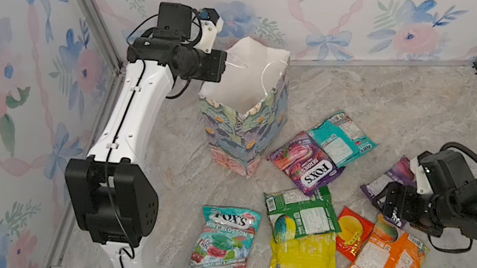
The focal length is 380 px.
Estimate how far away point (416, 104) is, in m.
1.13
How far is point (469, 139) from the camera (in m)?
1.06
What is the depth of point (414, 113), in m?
1.12
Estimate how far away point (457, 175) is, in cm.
60.3
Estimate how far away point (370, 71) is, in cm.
122.0
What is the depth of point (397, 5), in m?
1.11
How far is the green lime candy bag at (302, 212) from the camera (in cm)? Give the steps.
Opposite edges: (268, 217), (335, 208)
Real size ≈ 16.3 cm
Size in the image = √((335 - 268)² + (217 - 208)²) = 68 px
Depth = focal length × real size / size in the image = 380 × 16.3 / 68 = 91.1 cm
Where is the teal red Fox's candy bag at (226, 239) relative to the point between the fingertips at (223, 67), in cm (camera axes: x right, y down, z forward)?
1.1, 38.4, -3.4
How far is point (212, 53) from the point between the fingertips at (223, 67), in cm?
10.5
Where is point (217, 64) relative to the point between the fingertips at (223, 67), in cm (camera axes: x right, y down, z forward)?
0.3, 0.4, -10.9
